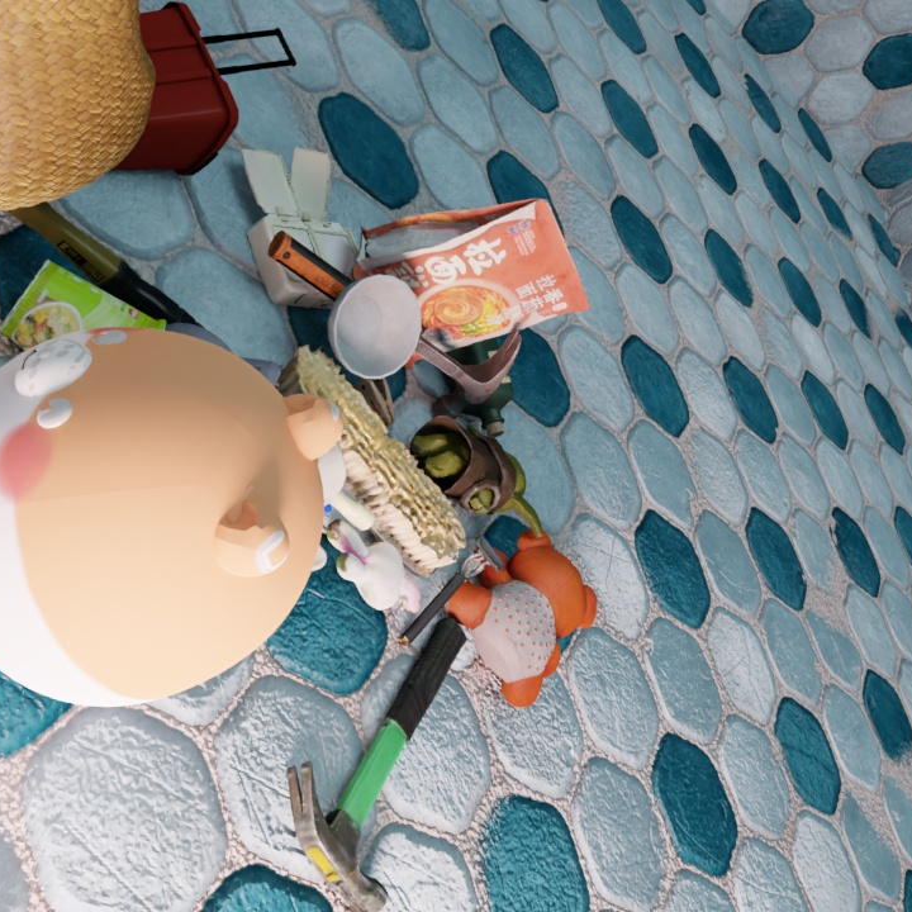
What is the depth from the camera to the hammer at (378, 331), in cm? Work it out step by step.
Edge pixels: (268, 253), (517, 355)
Actual size across the view ~ 28.8 cm
Size in pixels = sqrt((517 - 268)**2 + (355 - 253)**2) = 269 px
Focal length ~ 1160 px
Distance from the camera = focal length * actual size / size in pixels = 1160 * 28.8 / 269 = 124.2 cm
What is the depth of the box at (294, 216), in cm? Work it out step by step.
Edge pixels: (302, 148), (302, 307)
Actual size across the view ~ 17.4 cm
Size in pixels = 307 - 148 = 159 px
Distance from the camera = focal length * actual size / size in pixels = 1160 * 17.4 / 159 = 126.9 cm
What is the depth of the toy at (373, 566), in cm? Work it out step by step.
Edge pixels: (329, 523), (417, 612)
Actual size across the view ~ 12.2 cm
Size in pixels = sqrt((417 - 329)**2 + (612 - 523)**2) = 125 px
Distance from the camera = focal length * actual size / size in pixels = 1160 * 12.2 / 125 = 113.2 cm
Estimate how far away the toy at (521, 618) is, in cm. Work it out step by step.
Edge pixels: (480, 657), (580, 573)
Actual size across the view ~ 14.0 cm
Size in pixels = sqrt((580 - 480)**2 + (657 - 573)**2) = 131 px
Distance from the camera = focal length * actual size / size in pixels = 1160 * 14.0 / 131 = 124.0 cm
